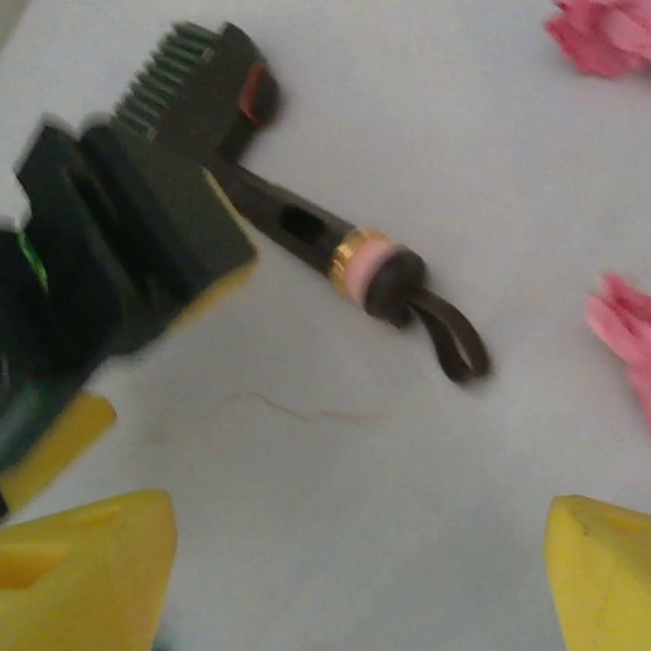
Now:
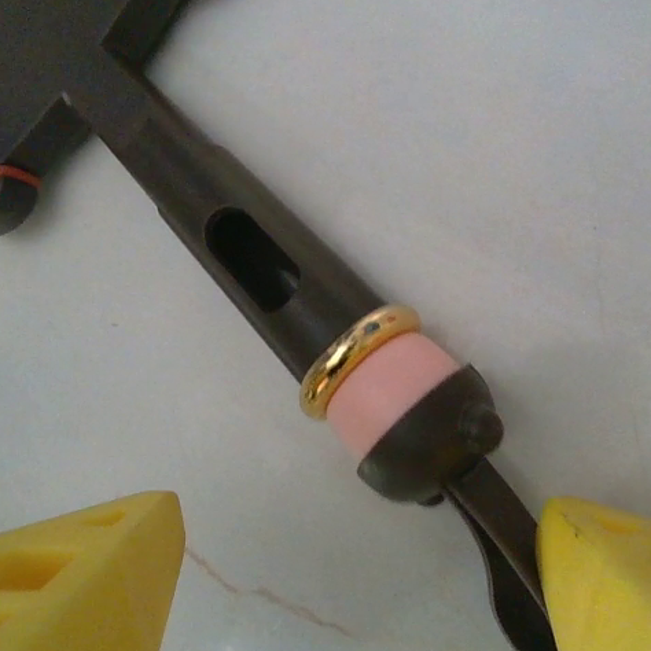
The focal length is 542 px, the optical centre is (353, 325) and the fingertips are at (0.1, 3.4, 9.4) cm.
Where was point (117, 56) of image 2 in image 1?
[222, 156]
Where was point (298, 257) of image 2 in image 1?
[321, 217]
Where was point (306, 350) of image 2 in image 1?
[327, 255]
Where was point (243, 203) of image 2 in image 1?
[292, 202]
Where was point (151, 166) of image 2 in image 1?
[245, 200]
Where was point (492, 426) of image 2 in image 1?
[419, 264]
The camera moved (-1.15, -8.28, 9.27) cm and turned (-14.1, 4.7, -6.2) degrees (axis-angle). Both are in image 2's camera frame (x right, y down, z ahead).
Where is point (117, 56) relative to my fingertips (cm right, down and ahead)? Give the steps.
In image 1: (222, 156)
Lens distortion: small
Without the rotation = (222, 156) rotated by (14.1, -4.7, 6.2) degrees = (184, -31)
Disparity in y = -31 - 56 = -87 px
Pixels from centre = -31 - 325 = -356 px
Depth = (focal length * move down - pixels from centre * move ahead) / disparity = (542 * (-8.28) - (-356) * 9.27) / (-87) = (-4487.76 - (-3300.12)) / (-87) = -1187.64 / (-87) = 13.7 cm
Right of the camera = (x - centre x) * depth / focal length = (117 - 353) * 13.7 / 542 = -6.0 cm
Down from the camera = (y - centre y) * depth / focal length = (56 - 325) * 13.7 / 542 = -6.8 cm
From the fingertips = (right, down, depth) - fingertips = (-6.0, -6.8, 13.7) - (0.1, 3.4, 9.4) = (-6.1, -10.2, 4.3) cm
Would the fingertips close on that exact spot? no
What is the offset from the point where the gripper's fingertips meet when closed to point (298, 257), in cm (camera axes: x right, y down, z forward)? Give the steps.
In image 1: (321, 217)
Lens distortion: small
Without the rotation = (321, 217) rotated by (14.1, -4.7, 6.2) degrees = (292, 61)
Disparity in y = 61 - 257 = -196 px
Pixels from centre = 61 - 325 = -264 px
Depth = (focal length * move down - pixels from centre * move ahead) / disparity = (542 * (-8.28) - (-264) * 9.27) / (-196) = (-4487.76 - (-2447.28)) / (-196) = -2040.48 / (-196) = 10.4 cm
Right of the camera = (x - centre x) * depth / focal length = (298 - 353) * 10.4 / 542 = -1.1 cm
Down from the camera = (y - centre y) * depth / focal length = (257 - 325) * 10.4 / 542 = -1.3 cm
From the fingertips = (right, down, depth) - fingertips = (-1.1, -1.3, 10.4) - (0.1, 3.4, 9.4) = (-1.2, -4.7, 1.0) cm
Would the fingertips close on that exact spot? no
